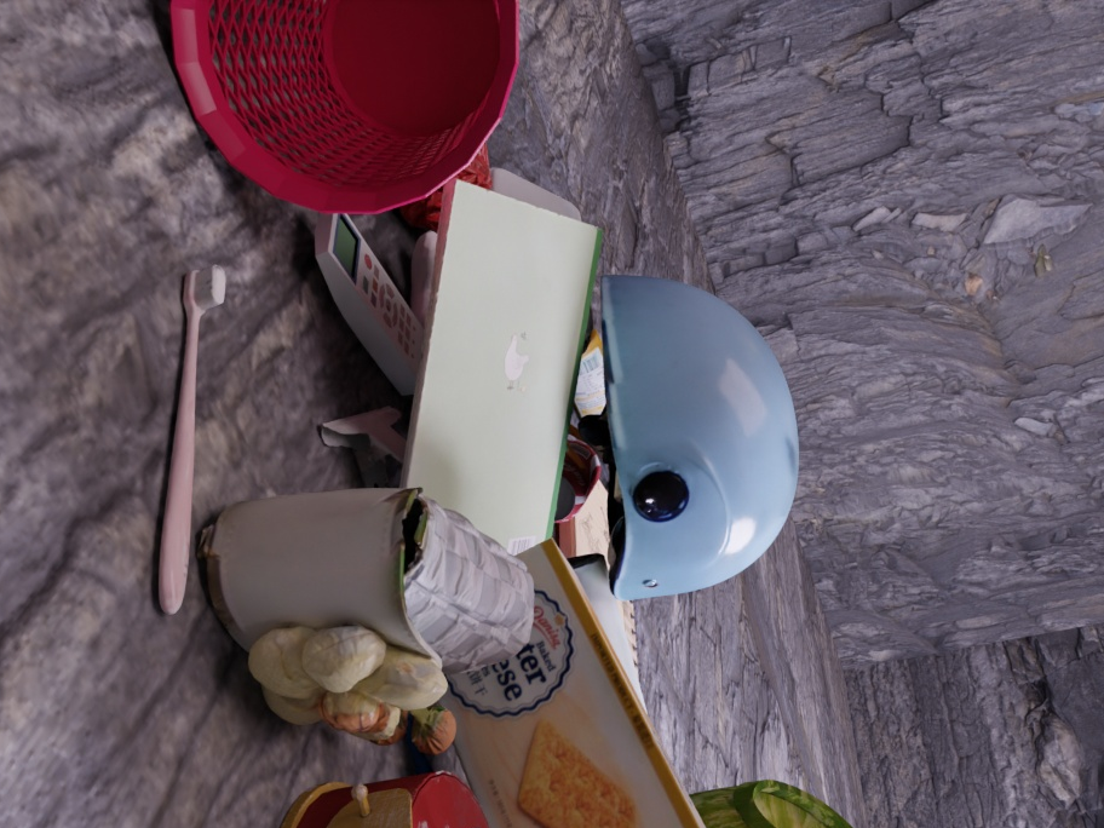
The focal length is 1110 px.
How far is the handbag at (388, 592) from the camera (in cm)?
54.5
